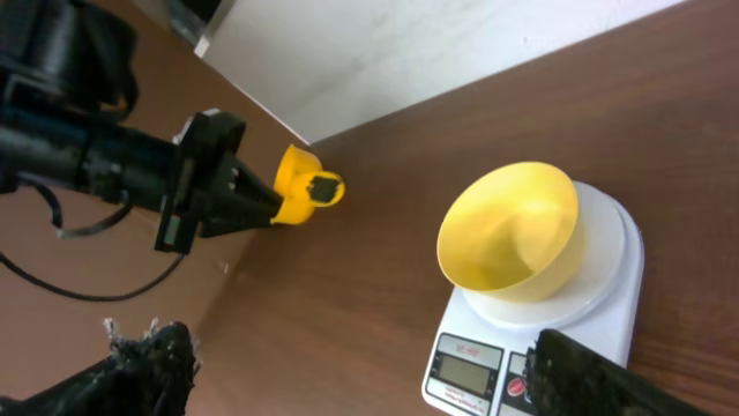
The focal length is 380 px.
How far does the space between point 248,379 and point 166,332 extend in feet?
1.91

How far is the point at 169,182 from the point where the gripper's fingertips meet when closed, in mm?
230

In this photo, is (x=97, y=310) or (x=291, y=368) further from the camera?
(x=97, y=310)

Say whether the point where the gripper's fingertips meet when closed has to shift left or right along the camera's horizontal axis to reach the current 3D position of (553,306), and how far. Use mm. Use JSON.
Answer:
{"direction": "right", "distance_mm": 139}

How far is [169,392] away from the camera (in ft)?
0.28

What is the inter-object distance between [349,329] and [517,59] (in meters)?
0.46

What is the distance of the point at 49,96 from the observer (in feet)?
0.82

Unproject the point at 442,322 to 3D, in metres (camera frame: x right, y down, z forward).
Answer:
(0.073, 0.110, 0.358)

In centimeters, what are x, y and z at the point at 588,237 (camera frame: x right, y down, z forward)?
(16.9, 2.3, 28.3)

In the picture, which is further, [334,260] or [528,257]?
[334,260]

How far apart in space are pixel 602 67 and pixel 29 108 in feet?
1.78

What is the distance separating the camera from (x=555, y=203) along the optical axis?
310 millimetres

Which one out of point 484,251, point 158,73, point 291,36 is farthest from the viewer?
point 158,73

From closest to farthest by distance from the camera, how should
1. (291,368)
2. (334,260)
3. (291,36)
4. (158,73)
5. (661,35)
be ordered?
(661,35), (291,368), (334,260), (291,36), (158,73)

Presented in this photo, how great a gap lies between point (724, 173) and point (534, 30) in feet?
1.04

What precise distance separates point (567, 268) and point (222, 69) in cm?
96.0

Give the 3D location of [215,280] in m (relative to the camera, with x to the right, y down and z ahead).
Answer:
(-0.372, 0.179, 0.921)

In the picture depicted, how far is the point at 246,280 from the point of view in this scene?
2.765ft

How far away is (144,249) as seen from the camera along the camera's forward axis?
838mm

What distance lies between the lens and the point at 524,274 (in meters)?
0.30

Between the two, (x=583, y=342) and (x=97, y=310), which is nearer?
(x=583, y=342)

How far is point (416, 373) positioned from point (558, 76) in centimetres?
40.4

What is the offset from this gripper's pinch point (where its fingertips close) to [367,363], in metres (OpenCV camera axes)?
(0.002, 0.144, 0.335)

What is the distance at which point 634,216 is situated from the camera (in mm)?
311

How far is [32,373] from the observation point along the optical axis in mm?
708

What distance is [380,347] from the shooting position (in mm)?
431

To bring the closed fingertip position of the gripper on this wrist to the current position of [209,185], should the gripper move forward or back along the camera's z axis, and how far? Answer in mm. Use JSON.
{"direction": "forward", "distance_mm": 184}
